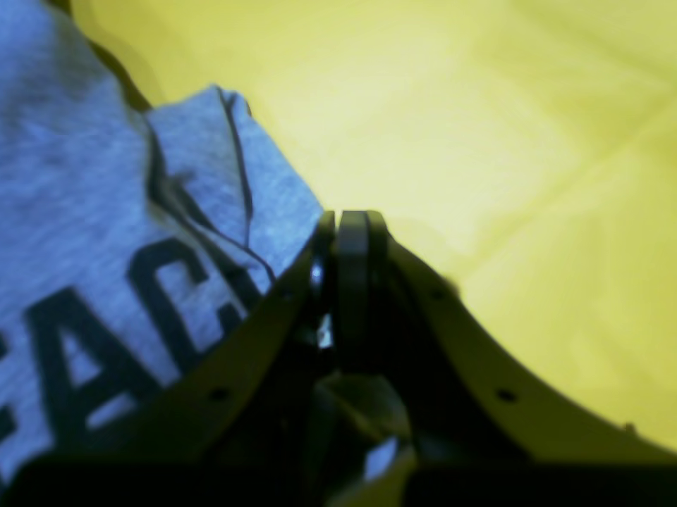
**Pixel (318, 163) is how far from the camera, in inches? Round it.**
~6 in

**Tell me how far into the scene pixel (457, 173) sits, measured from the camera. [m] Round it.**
~0.16 m

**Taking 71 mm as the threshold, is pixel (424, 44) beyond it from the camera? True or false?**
true

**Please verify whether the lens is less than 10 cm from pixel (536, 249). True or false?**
false

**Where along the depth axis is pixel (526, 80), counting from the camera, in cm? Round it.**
~15 cm

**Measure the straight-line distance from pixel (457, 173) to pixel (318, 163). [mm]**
~57 mm

